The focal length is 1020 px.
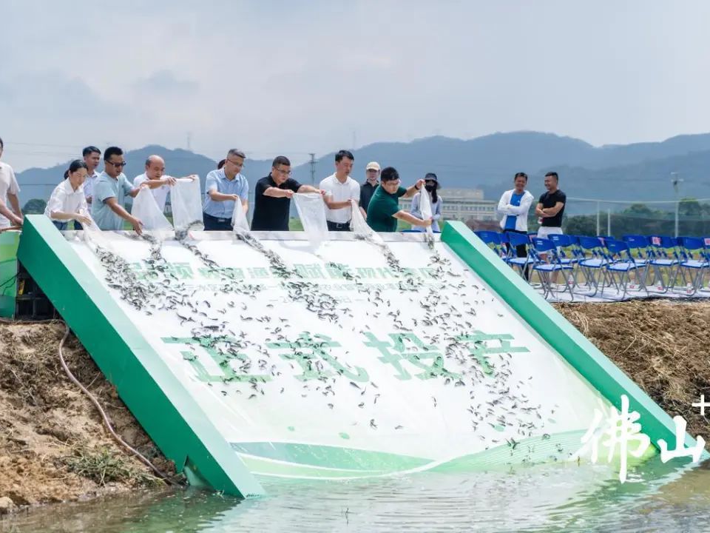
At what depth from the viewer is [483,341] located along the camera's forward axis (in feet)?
31.6

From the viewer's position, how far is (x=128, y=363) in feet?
26.1

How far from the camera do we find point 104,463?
288 inches

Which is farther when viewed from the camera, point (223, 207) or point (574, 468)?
point (223, 207)

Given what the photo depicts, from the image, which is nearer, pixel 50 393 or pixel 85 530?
pixel 85 530

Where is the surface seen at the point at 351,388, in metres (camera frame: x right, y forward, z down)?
(-0.03, 8.48, 1.01)

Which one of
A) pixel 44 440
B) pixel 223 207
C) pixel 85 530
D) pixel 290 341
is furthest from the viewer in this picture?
pixel 223 207

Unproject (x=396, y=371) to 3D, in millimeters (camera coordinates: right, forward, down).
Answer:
(353, 8826, 901)

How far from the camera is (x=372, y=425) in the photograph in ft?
26.8

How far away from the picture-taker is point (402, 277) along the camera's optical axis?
10.2m

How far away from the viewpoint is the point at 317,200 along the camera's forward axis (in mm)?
10667

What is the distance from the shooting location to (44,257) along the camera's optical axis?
8845mm

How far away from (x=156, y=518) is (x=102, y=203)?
14.0ft

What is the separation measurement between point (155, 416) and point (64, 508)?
1121mm

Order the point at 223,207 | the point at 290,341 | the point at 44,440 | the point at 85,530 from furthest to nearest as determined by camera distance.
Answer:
the point at 223,207, the point at 290,341, the point at 44,440, the point at 85,530

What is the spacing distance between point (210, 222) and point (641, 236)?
26.9 feet

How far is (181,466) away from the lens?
7412 millimetres

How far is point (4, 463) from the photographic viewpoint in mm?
6989

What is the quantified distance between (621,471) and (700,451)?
1.29 metres

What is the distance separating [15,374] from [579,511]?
4.42 meters

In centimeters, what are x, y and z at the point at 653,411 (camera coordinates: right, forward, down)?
(273, 943, 133)

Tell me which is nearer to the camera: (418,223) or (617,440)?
(617,440)

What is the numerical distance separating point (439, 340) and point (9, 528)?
4.42m
